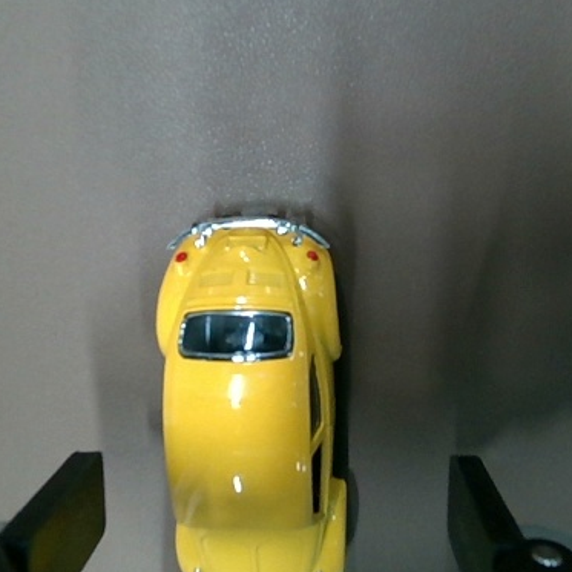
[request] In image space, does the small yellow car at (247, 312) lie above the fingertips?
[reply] yes
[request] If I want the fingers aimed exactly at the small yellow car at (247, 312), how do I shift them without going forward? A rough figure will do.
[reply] 0.00 m to the left, 0.05 m up
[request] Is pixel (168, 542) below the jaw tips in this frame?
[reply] yes
